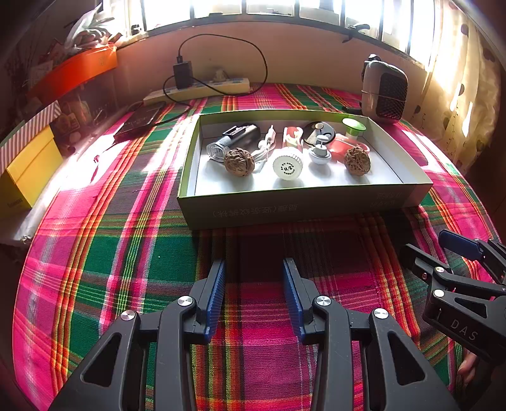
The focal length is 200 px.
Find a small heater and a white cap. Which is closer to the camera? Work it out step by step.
Small heater: at (385, 83), depth ≈ 23.9 cm
White cap: at (287, 166), depth ≈ 17.0 cm
Depths: 17.0 < 23.9
Answer: white cap
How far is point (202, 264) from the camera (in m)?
0.131
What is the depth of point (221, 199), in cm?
12.3
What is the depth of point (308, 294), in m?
0.085
